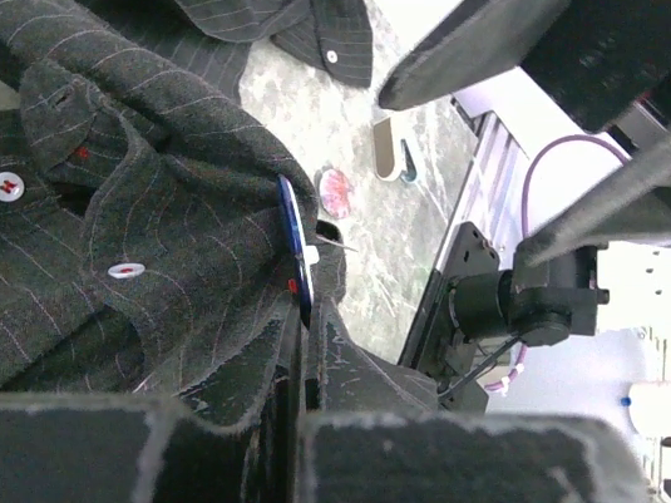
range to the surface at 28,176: 11 in
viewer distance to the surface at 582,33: 7 in
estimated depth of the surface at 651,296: 16 in
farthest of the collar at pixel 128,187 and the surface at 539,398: The surface at 539,398
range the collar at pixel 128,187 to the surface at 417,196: 16 in
